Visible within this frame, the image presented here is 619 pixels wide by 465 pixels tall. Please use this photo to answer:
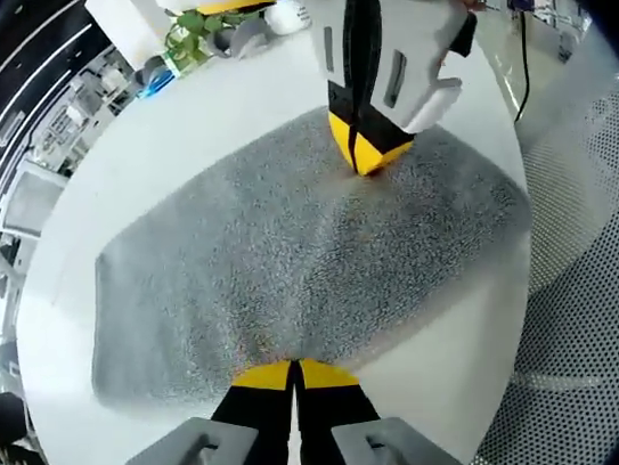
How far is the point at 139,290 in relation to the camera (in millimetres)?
170

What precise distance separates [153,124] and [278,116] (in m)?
0.33

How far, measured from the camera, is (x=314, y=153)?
0.18m

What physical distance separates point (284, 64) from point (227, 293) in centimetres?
35.8

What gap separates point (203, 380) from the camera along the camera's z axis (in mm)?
119

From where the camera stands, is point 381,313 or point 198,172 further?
point 198,172

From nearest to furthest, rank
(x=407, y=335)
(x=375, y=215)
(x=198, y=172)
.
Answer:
(x=407, y=335) < (x=375, y=215) < (x=198, y=172)

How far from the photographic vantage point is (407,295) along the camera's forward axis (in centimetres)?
11.8

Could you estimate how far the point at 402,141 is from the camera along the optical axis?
0.370 feet

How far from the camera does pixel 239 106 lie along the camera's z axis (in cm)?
27.4

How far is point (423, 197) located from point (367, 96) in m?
0.07

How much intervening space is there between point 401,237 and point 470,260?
45 millimetres

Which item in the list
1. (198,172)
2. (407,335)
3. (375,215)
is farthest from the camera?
(198,172)

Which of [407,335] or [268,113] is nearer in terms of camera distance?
[407,335]

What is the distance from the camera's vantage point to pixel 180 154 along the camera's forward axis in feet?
0.85

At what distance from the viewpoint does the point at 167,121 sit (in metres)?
0.35

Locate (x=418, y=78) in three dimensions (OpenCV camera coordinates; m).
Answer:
(0.039, -0.056, 0.067)

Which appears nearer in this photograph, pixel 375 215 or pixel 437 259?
pixel 437 259

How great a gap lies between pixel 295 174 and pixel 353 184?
45 mm

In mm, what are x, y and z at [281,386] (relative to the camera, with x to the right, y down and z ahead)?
(-10, 57, 76)

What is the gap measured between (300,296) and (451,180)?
12.8 centimetres

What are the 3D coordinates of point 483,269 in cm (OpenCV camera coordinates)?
(10.2, 1.9, 11.3)

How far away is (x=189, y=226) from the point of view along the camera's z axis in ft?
0.59
